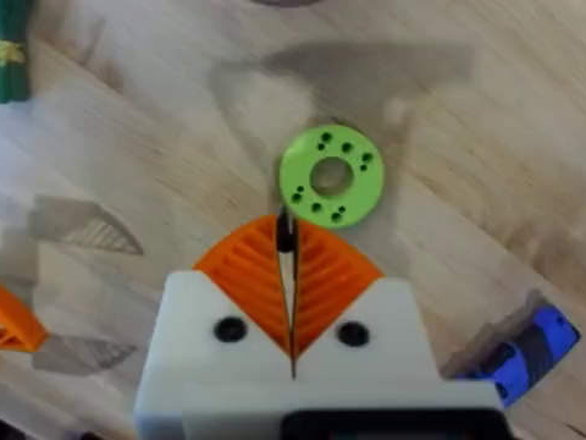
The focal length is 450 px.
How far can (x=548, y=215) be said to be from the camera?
412 millimetres

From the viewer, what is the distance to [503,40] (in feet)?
1.21

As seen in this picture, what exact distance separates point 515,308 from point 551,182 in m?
0.12

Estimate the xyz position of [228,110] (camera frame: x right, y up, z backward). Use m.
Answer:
(-0.055, 0.094, -0.380)

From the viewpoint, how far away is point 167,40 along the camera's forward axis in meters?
0.36

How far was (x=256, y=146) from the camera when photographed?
389 millimetres

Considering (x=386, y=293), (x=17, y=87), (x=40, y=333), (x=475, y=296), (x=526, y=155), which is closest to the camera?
(x=386, y=293)

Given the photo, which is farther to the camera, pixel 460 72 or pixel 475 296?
pixel 475 296

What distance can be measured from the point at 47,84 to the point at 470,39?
355 millimetres

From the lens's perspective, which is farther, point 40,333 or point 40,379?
point 40,379

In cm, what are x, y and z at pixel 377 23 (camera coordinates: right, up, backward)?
(6.9, 16.0, -36.3)

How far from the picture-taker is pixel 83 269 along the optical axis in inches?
16.48

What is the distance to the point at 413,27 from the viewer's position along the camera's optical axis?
14.34 inches

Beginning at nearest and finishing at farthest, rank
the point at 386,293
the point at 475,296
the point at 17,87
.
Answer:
the point at 386,293 < the point at 17,87 < the point at 475,296

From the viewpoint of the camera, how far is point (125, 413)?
0.46 m

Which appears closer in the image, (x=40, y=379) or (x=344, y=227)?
(x=344, y=227)

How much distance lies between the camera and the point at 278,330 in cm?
14.5

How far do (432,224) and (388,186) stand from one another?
0.06 m

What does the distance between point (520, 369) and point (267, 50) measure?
36.2 cm

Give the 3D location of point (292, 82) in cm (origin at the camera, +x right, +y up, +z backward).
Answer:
(-0.1, 11.6, -37.5)

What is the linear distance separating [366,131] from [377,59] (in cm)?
6.0

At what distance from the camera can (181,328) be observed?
13.9cm

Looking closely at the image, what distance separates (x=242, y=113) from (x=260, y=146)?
0.03 meters
